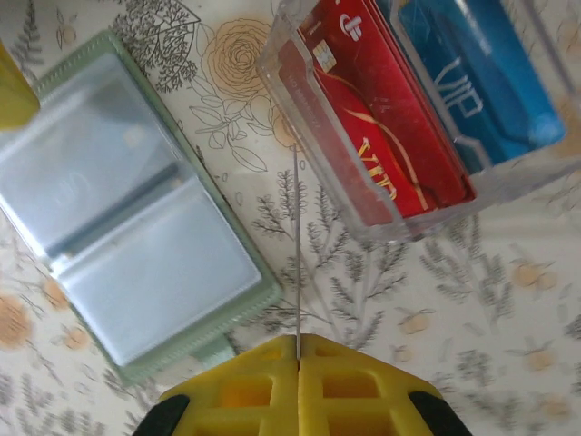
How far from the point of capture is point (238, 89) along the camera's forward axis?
0.581 feet

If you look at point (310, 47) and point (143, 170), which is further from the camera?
point (143, 170)

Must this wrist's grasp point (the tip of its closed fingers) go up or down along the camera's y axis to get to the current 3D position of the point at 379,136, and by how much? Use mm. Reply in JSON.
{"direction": "up", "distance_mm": 69}

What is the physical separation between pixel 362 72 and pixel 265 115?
5.9 cm

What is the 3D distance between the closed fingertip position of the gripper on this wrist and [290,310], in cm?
9.8

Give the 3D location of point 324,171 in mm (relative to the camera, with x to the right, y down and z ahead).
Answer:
(16, -23, 178)

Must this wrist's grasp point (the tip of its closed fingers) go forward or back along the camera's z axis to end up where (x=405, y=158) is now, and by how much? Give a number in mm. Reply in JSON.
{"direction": "forward", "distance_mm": 47}

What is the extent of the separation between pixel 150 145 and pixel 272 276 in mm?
90

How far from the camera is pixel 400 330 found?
188mm

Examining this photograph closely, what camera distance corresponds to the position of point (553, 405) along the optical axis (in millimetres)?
189

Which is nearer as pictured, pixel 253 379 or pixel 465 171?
pixel 253 379

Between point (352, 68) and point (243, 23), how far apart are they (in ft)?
0.230

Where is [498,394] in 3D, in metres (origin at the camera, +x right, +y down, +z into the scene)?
(0.112, 0.096, 0.190)

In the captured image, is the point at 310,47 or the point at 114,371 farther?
the point at 114,371

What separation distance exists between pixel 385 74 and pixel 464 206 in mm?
57

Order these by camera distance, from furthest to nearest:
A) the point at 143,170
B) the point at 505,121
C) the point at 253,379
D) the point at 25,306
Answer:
the point at 25,306
the point at 143,170
the point at 505,121
the point at 253,379

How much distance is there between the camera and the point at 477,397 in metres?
0.191

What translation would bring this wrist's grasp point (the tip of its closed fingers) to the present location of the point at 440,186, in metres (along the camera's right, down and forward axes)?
(0.055, -0.047, 0.042)

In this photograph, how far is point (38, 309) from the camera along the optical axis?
198 millimetres

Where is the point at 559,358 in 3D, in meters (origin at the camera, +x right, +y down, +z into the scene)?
(0.141, 0.075, 0.186)

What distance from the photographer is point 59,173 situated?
17.8 cm

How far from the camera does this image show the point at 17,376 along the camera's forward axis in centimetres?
20.4

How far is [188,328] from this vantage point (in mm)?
190

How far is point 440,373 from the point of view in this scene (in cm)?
19.0

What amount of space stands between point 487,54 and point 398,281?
111mm

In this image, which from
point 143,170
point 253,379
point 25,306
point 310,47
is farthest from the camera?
point 25,306

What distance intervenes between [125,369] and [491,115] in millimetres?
218
